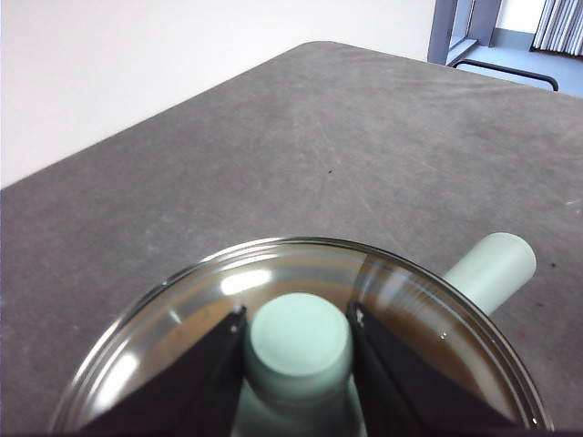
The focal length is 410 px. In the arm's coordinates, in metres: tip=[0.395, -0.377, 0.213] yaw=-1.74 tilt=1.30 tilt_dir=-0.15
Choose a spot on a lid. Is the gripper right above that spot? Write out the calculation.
Lid: at (424, 309)
Going straight down, the gripper lands at: (301, 318)
Gap right in the image ≈ 0.048 m
Gap up in the image ≈ 0.034 m
Image right, in the arm's axes = (cos(yaw), sin(yaw)) = (cos(-1.74), sin(-1.74)) = (-0.168, -0.986)
Image up, in the arm's axes = (-sin(yaw), cos(yaw)) = (0.986, -0.168)
Move = gap right * image right + gap up * image up = 0.048 * (-0.168, -0.986) + 0.034 * (0.986, -0.168) = (0.025, -0.053) m
New position = tip + move = (0.395, -0.377) + (0.025, -0.053) = (0.420, -0.430) m
Length of the move = sqrt(0.025^2 + (-0.053)^2) = 0.059 m
Lined up (within 0.02 m)? 0.059 >= 0.02, so no
